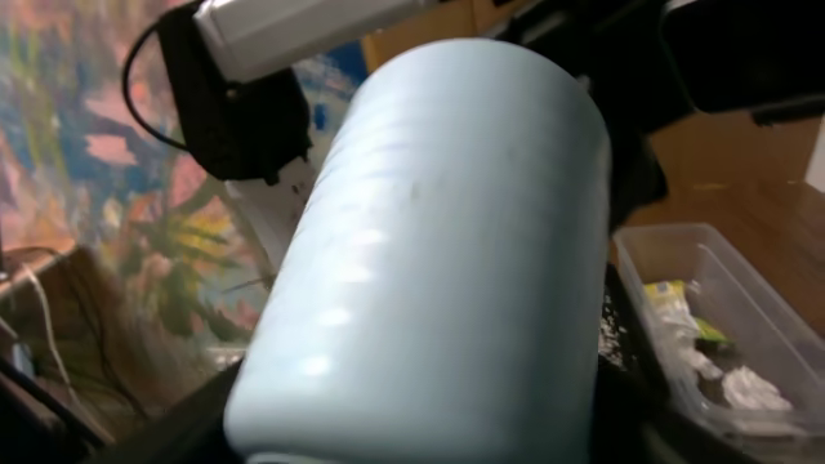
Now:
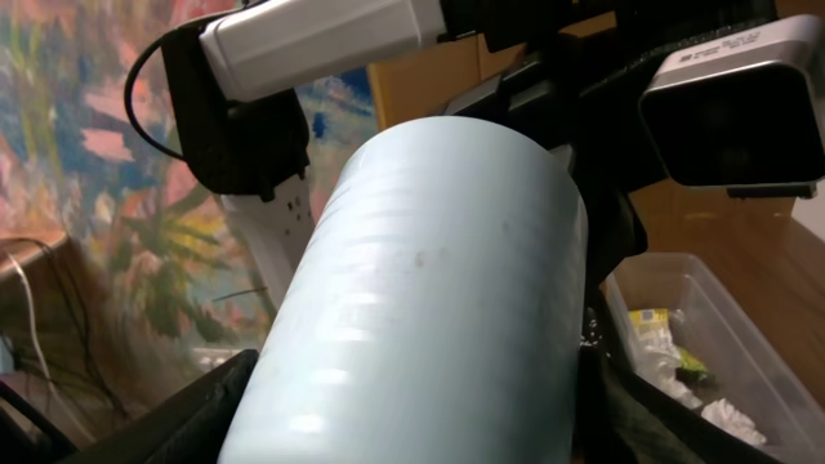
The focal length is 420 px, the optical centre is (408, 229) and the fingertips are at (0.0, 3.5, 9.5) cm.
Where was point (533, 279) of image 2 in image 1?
[544, 204]
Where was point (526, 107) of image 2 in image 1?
[540, 41]
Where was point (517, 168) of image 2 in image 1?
[526, 87]
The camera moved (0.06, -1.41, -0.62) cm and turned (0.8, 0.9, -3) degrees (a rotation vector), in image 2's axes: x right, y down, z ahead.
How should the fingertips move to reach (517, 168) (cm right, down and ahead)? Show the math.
In image 1: (526, 87)
Lens distortion: small
With the camera's turn undone = (526, 87) rotated by (-0.8, -0.9, 3) degrees = (525, 100)
Shift in y = 100 - 168 = -68 px
Pixels from centre = 100 - 229 = -129 px
Depth = (focal length × move down - pixels from centre × move ahead) / shift = (420 × (-1.41) - (-129) × (-0.62)) / (-68) = (-592.2 - 79.98) / (-68) = -672.18 / (-68) = 9.9 cm
Right of the camera = (x - centre x) × depth / focal length = (517 - 408) × 9.9 / 420 = 2.6 cm
Down from the camera = (y - centre y) × depth / focal length = (168 - 229) × 9.9 / 420 = -1.4 cm
Offset = (right, down, depth) - fingertips = (2.6, -1.4, 9.9) - (0.0, 3.5, 9.5) = (2.6, -4.9, 0.4) cm
Is that point where the fingertips would close? no
